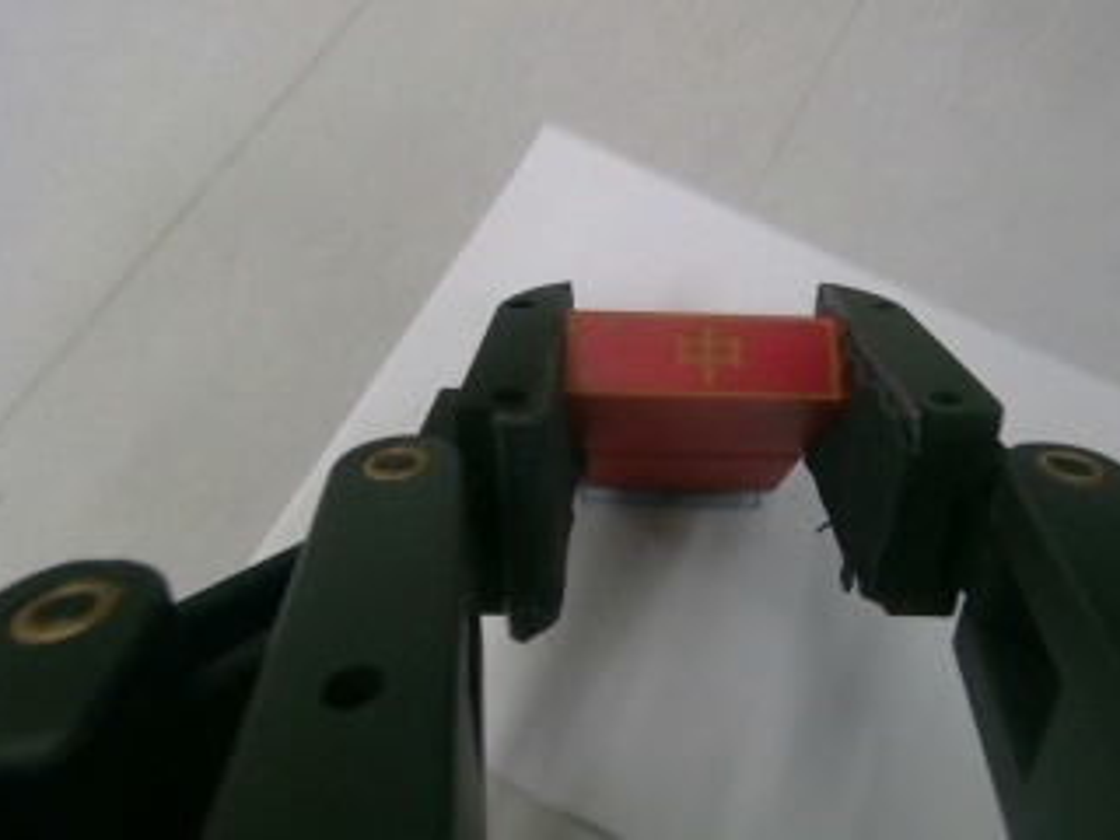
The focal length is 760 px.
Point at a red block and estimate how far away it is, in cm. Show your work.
Pixel: (705, 393)
Edges: (572, 402), (841, 402)
Apparent size = 841 - 572 = 269 px
Actual size: about 3.0 cm
Distance = focal length * actual size / apparent size = 760 * 3.0 / 269 = 8.5 cm
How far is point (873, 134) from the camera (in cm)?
15.6
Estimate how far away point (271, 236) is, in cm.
14.1
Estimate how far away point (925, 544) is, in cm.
8.1
